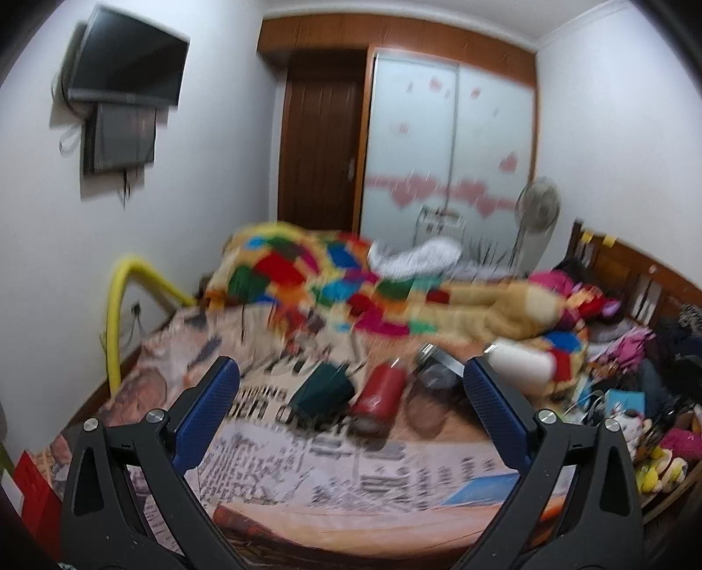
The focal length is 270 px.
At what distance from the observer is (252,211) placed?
2.439 m

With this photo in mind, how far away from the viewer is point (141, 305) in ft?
3.554

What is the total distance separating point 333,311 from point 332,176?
7.177 ft

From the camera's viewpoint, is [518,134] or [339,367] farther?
[518,134]

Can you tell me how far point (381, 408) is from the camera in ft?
1.079

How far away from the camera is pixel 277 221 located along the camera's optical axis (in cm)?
292.4

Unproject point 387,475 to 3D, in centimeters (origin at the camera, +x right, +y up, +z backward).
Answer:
(4.6, -25.1, -28.4)

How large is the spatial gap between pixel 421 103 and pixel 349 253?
62.55 inches

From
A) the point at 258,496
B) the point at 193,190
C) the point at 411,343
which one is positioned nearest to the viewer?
the point at 258,496

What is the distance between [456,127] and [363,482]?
2.339 meters

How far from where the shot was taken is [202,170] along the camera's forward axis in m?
1.478

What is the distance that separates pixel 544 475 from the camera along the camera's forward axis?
43 millimetres

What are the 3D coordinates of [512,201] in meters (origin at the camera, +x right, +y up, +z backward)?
(1.409, 0.711, -1.992)

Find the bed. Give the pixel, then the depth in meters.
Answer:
(307,456), 0.306 meters

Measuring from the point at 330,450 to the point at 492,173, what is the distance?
7.644 feet

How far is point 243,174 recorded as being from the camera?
6.872ft

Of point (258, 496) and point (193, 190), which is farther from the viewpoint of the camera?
point (193, 190)

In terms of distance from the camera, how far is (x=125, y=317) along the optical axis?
0.960 m
